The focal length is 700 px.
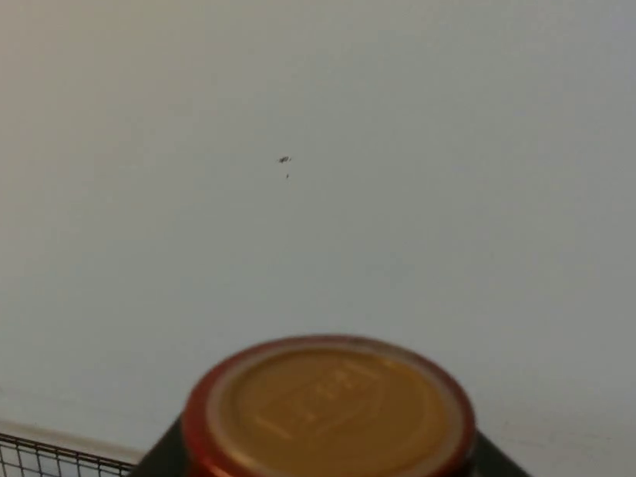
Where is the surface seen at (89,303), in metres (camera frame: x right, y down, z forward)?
(-0.131, 0.037, 0.397)

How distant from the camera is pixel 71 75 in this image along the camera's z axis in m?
0.344

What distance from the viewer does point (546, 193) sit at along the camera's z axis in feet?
0.939

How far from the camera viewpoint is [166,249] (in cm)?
36.3

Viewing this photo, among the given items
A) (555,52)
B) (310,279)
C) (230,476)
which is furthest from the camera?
(310,279)

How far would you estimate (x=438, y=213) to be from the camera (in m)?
0.305

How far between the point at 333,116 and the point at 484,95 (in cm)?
6.4

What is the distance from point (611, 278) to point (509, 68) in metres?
0.094

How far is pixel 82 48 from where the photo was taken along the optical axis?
1.105ft

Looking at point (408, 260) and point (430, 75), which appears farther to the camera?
point (408, 260)

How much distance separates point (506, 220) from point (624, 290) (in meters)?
0.054

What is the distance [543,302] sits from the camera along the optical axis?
0.993ft

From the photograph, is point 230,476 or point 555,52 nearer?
point 230,476

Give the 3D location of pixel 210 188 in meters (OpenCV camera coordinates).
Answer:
(-0.052, -0.024, 0.340)

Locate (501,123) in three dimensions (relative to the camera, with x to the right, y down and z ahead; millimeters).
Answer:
(73, -46, 282)

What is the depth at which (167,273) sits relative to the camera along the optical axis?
0.369 meters

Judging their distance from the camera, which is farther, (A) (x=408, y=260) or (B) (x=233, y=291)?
(B) (x=233, y=291)

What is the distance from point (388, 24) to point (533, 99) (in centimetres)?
6.4

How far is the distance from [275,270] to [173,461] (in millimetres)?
257

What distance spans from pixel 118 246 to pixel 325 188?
0.127 metres

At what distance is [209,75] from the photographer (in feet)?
1.046

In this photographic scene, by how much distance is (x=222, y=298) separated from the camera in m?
0.363

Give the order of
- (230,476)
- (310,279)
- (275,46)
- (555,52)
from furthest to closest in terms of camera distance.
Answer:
(310,279) > (275,46) > (555,52) > (230,476)
